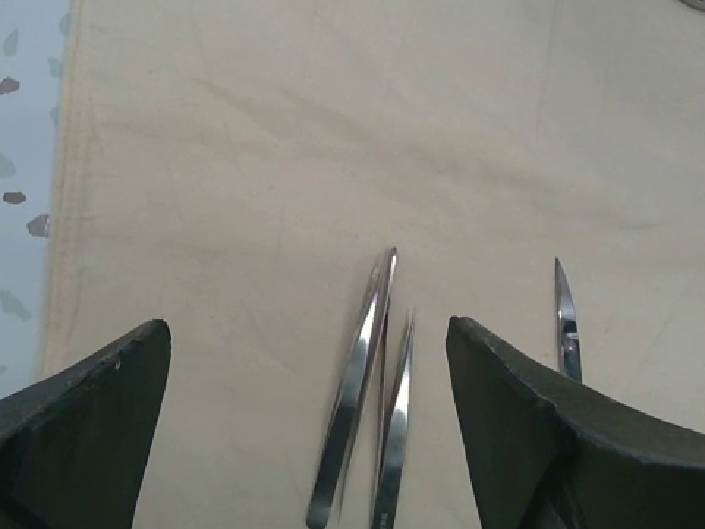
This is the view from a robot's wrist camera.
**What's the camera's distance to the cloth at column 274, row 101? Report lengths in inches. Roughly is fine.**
12

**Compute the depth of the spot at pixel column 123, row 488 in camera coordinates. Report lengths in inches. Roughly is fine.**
5

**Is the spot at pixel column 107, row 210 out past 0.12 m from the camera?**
yes

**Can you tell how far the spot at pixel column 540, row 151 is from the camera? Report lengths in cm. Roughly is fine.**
31

